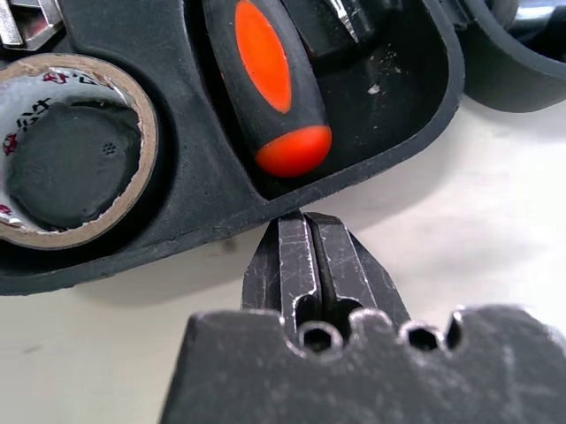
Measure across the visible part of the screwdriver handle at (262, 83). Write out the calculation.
Actual size ≈ 2.6 cm
Endpoints: (229, 95), (311, 66)
Apparent size = √((311 − 229)² + (95 − 66)²) = 87 px
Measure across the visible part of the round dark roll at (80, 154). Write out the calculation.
Actual size ≈ 4.4 cm
Endpoints: (28, 215), (122, 106)
Apparent size = √((122 − 28)² + (215 − 106)²) = 144 px
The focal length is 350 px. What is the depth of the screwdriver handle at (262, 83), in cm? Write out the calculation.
Depth = focal length × actual size ÷ apparent size = 350 × 2.6 ÷ 87 = 10.5 cm
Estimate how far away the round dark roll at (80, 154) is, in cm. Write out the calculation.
Depth = focal length × actual size ÷ apparent size = 350 × 4.4 ÷ 144 = 10.7 cm
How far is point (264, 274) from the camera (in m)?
0.073
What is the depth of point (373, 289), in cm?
6.7
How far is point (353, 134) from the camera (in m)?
0.120
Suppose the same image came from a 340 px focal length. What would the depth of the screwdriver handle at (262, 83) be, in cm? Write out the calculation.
Depth = focal length × actual size ÷ apparent size = 340 × 2.6 ÷ 87 = 10.2 cm
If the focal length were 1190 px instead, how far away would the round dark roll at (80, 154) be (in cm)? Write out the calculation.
Depth = focal length × actual size ÷ apparent size = 1190 × 4.4 ÷ 144 = 36.4 cm
